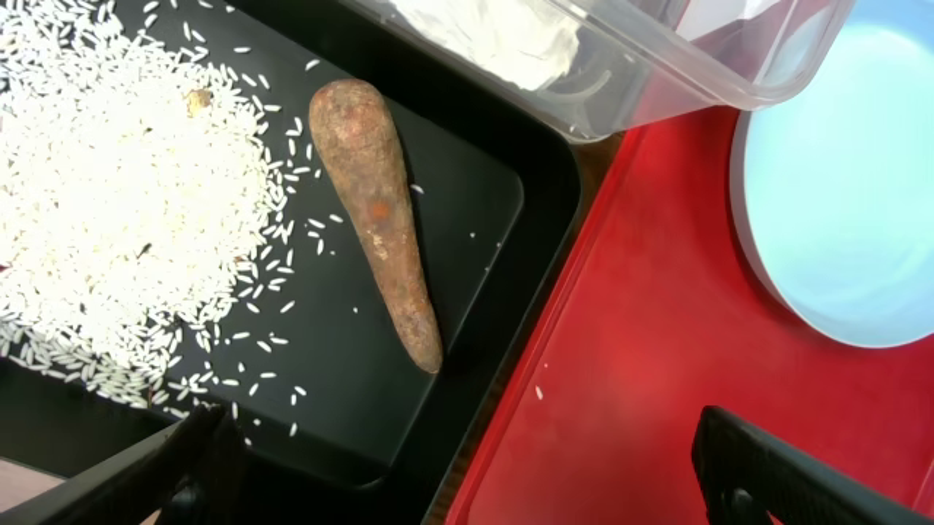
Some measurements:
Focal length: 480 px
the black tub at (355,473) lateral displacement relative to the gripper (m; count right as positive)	-0.050
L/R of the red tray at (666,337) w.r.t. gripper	right
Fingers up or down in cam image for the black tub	down
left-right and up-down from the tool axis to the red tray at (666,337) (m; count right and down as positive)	(0.104, 0.070)
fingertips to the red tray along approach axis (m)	0.133
